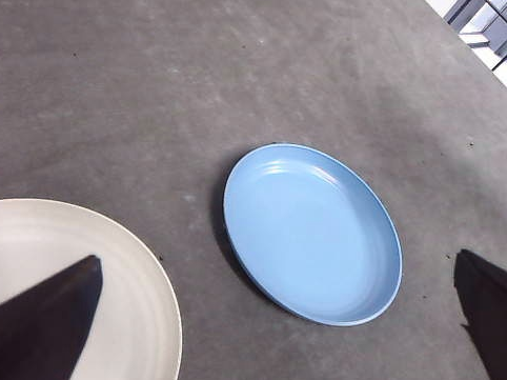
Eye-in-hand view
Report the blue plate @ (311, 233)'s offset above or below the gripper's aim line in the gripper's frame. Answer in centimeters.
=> Down: 17.8 centimeters.
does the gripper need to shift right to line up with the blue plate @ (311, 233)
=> Yes.
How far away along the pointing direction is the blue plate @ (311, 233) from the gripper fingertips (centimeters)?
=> 32.1 centimeters.
